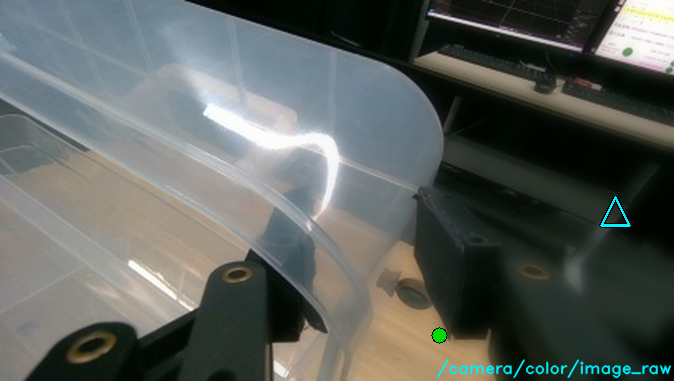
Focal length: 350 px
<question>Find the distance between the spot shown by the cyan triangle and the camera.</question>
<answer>1.366 metres.</answer>
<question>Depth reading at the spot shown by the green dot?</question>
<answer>0.389 metres.</answer>
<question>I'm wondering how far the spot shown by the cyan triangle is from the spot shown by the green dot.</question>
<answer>1.402 metres.</answer>
